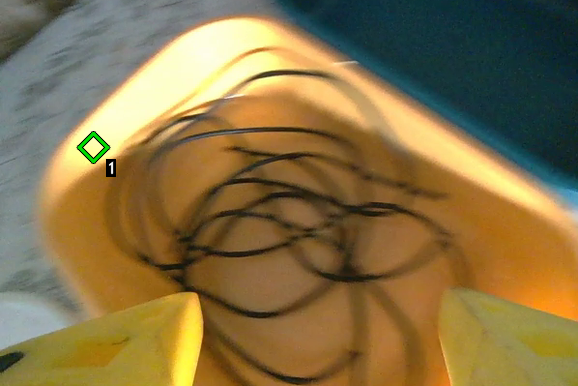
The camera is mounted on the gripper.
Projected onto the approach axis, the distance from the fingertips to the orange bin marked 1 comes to 124 millimeters.
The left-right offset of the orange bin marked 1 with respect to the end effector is 125 millimeters to the left.
